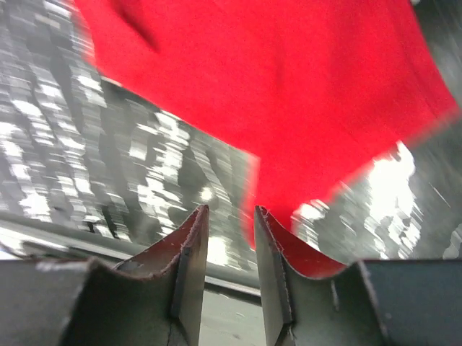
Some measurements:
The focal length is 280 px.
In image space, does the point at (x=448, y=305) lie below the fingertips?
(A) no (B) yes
B
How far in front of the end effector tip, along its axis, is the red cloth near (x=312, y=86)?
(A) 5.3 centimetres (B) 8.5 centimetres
B
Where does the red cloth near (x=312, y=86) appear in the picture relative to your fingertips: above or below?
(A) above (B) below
A
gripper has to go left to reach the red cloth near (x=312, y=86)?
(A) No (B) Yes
A
